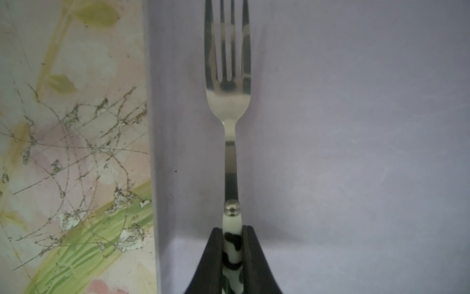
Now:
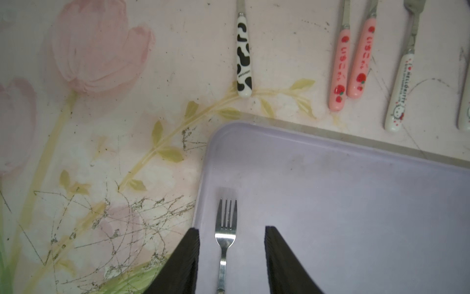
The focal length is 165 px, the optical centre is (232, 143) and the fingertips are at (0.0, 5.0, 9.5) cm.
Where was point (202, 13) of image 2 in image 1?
out of view
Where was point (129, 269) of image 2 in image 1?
[90, 215]
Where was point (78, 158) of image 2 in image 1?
out of view
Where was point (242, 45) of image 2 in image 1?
out of view
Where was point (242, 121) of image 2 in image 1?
out of view
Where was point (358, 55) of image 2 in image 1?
out of view
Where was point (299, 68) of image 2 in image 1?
out of view
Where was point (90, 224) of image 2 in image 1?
[19, 159]
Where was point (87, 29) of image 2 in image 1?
out of view
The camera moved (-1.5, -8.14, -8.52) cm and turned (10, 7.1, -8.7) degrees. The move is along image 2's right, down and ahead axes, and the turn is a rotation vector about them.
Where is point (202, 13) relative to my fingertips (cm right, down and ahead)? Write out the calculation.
Same point in image 1: out of view, so can't triangulate
Depth by eye ≈ 18.8 cm
Right of the camera ≈ -3.4 cm
Down from the camera ≈ -13.9 cm
Offset = (right, down, depth) - fingertips = (-3.4, -13.9, 18.8) - (0.0, 5.0, 9.5) = (-3.4, -18.9, 9.3) cm
Between the fingers? no
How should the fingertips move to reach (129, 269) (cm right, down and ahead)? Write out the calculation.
Same point in image 1: (90, 215)
Lens distortion: small
Without the rotation = (90, 215) rotated by (-10, -7.1, 8.7) degrees = (18, 235)
Parallax in x = 18 - 129 = -111 px
Pixels from centre = 18 - 232 = -214 px
Depth = (focal length · move right - pixels from centre · move ahead) / parallax = (165 · (-1.5) - (-214) · (-8.52)) / (-111) = (-247.5 - 1823.28) / (-111) = -2070.78 / (-111) = 18.7 cm
Right of the camera ≈ -11.7 cm
Down from the camera ≈ 13.4 cm
Offset = (right, down, depth) - fingertips = (-11.7, 13.4, 18.7) - (0.0, 5.0, 9.5) = (-11.7, 8.4, 9.2) cm
Between the fingers? no
